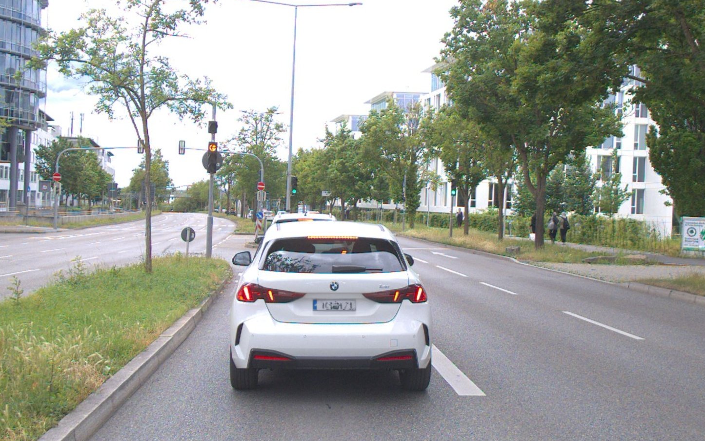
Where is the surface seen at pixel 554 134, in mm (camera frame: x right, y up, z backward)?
(8365, 3417, -32901)

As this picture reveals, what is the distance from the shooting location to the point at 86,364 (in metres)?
6.75

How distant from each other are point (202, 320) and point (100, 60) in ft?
17.5

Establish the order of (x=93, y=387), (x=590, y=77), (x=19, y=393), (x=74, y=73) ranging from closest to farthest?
(x=19, y=393) → (x=93, y=387) → (x=74, y=73) → (x=590, y=77)

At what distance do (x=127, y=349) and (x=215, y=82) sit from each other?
891 cm

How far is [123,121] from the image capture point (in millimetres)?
15719

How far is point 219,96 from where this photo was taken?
1566cm

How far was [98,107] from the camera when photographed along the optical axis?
16645mm

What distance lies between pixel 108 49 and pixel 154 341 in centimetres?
882

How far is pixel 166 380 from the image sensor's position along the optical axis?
24.2ft

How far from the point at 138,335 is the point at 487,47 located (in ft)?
81.5

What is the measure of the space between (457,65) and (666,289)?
19399mm

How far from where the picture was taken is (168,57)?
1544 cm

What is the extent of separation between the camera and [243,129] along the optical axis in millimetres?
78542

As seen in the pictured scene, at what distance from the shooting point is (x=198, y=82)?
15.4m

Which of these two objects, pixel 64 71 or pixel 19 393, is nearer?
pixel 19 393

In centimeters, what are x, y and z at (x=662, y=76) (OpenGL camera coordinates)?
(703, 312, -1809)

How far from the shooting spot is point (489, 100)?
110 ft

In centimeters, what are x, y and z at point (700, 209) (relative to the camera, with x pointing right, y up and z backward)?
(1414, 43, -3245)

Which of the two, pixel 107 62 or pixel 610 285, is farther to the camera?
pixel 610 285

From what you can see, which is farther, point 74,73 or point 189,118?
point 189,118

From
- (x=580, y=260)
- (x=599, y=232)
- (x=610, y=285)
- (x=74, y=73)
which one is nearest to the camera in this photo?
(x=74, y=73)

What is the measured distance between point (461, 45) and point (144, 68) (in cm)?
1967
